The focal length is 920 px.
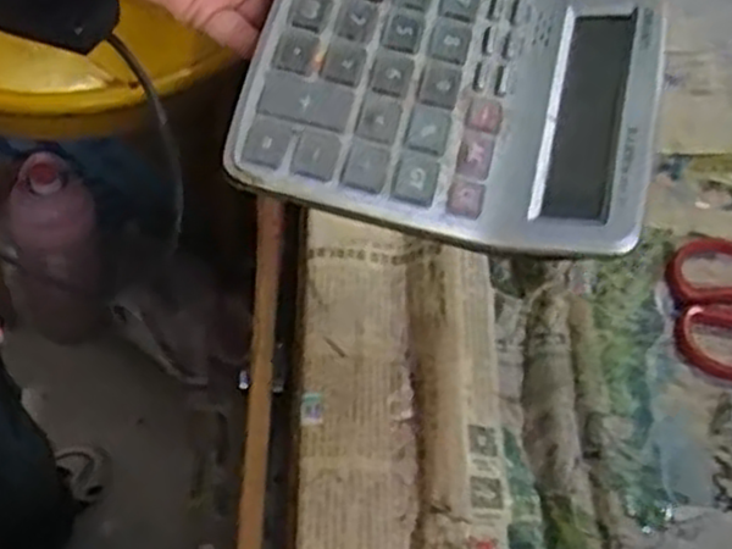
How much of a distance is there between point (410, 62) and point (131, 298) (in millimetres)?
1053

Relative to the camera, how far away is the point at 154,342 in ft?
4.430

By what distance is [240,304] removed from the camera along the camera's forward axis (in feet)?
4.940

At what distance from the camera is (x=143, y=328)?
1373 millimetres

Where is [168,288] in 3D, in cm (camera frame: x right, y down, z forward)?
(-30.1, 2.2, 139.1)

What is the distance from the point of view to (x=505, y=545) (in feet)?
1.463

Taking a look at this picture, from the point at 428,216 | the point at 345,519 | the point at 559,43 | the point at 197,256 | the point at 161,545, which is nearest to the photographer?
the point at 428,216

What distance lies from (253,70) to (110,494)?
44.75 inches

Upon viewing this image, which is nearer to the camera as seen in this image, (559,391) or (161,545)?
(559,391)

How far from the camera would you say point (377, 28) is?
40.8cm

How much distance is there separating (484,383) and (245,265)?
3.373 feet

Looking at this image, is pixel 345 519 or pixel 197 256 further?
pixel 197 256

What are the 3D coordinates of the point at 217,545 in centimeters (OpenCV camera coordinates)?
(-22.1, 40.5, 134.8)

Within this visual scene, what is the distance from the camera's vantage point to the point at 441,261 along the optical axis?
0.533 meters

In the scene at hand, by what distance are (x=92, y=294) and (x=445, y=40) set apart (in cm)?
121.5

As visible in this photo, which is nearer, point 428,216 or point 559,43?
point 428,216

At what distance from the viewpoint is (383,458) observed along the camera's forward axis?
0.483m

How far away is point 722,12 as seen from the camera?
26.93 inches

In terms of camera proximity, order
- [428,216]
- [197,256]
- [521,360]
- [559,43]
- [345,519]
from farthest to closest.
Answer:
[197,256], [521,360], [345,519], [559,43], [428,216]

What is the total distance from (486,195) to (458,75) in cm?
5.8

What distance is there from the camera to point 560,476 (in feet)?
1.521

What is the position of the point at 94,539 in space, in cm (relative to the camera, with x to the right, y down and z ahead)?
(-41.0, 40.1, 135.4)

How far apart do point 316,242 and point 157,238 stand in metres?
0.949
